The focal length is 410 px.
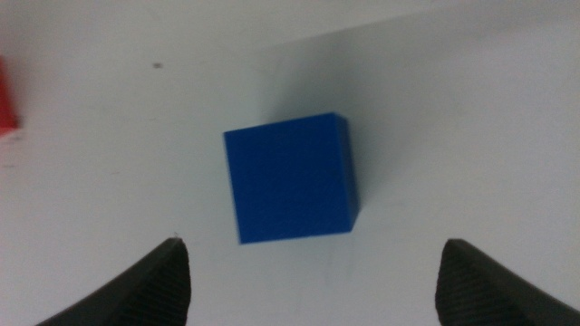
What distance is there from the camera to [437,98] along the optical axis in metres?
0.21

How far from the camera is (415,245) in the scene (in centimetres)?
22.2

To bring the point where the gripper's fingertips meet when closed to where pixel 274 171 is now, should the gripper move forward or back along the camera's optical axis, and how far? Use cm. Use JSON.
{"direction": "forward", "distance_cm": 6.2}

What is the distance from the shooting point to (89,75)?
0.852 ft

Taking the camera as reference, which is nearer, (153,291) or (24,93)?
(153,291)

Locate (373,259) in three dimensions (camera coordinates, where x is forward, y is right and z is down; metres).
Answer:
(0.228, 0.046, 0.054)

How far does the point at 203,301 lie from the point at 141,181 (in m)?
0.08

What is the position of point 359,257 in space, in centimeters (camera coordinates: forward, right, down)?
(22.9, 3.9, 5.3)

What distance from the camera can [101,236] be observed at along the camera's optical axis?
26.6 centimetres

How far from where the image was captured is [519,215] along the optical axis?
0.689ft

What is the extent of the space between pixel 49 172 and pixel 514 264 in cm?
28.3

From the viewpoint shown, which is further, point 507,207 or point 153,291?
point 507,207

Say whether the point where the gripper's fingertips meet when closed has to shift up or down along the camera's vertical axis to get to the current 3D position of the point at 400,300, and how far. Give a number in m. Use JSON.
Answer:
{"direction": "down", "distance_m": 0.044}

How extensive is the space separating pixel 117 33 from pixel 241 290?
17.4 cm

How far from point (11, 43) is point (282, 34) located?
185 millimetres

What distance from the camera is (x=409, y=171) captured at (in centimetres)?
21.9

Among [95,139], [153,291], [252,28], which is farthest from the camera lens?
[95,139]

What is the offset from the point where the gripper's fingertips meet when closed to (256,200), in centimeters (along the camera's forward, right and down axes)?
(6.5, -2.2, -1.4)

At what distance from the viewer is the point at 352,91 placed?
0.22 meters

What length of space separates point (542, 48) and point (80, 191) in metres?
0.28

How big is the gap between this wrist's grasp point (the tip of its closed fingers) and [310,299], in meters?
0.13

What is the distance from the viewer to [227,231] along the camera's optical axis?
246mm

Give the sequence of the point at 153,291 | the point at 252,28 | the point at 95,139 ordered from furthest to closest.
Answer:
1. the point at 95,139
2. the point at 252,28
3. the point at 153,291

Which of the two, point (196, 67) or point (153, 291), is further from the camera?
point (196, 67)

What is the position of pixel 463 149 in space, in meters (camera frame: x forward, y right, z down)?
(0.212, 0.089, -0.006)

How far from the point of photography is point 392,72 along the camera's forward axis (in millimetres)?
216

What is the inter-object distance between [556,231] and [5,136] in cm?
33.4
